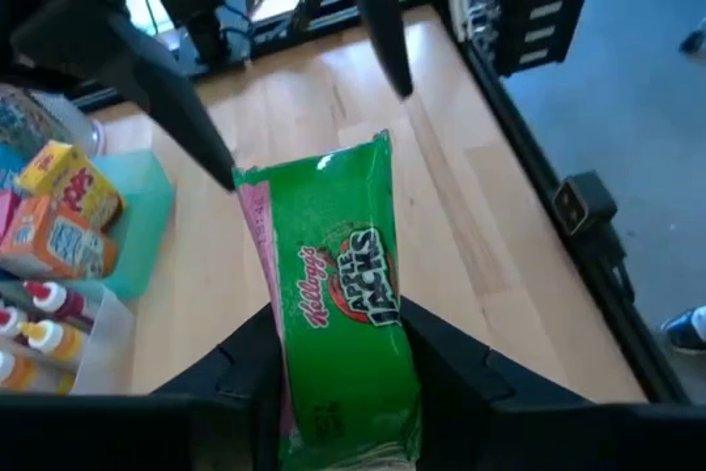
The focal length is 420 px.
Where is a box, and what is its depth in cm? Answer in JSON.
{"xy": [60, 175], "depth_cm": 50.2}
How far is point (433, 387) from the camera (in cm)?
7.5
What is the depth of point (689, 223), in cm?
118.3
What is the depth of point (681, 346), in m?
1.043
